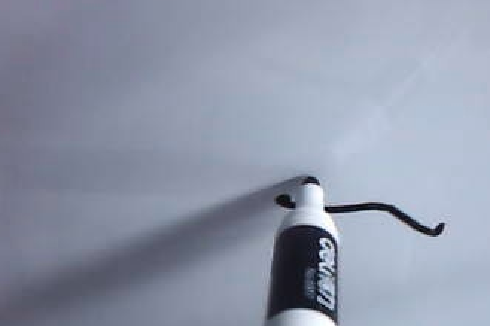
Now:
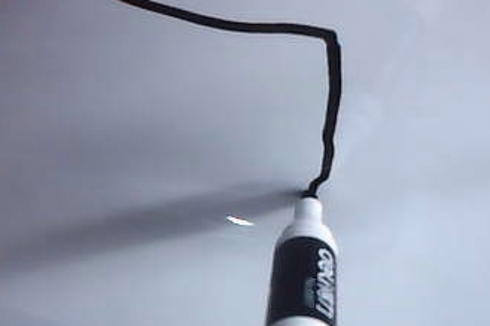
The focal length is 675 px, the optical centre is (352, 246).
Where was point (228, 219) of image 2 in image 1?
out of view
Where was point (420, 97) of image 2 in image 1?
out of view
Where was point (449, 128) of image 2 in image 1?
out of view
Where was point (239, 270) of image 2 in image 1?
out of view
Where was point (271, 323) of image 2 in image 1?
on the gripper
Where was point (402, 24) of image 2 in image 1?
out of view
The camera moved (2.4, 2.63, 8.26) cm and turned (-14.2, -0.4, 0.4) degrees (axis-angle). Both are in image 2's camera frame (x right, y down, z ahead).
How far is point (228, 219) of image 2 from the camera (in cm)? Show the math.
Match in image 1: out of view, so can't triangulate
Estimated depth ≈ 20.1 cm
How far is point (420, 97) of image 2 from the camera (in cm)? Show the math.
Match in image 1: out of view, so can't triangulate
Estimated depth ≈ 14.7 cm
